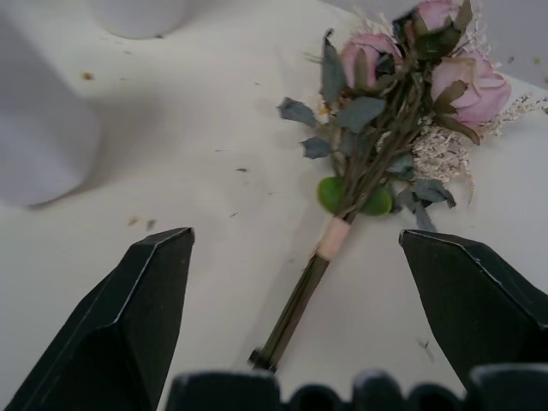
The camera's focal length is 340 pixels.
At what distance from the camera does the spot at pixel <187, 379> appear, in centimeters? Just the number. 5.0
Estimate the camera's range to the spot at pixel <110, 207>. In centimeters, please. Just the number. 21.5
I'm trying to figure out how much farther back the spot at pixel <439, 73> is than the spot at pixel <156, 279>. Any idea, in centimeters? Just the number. 16.1
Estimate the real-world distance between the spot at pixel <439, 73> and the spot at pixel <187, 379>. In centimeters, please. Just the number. 25.5
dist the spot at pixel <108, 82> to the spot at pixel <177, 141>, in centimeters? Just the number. 7.5
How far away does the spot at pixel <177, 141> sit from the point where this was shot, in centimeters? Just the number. 24.1
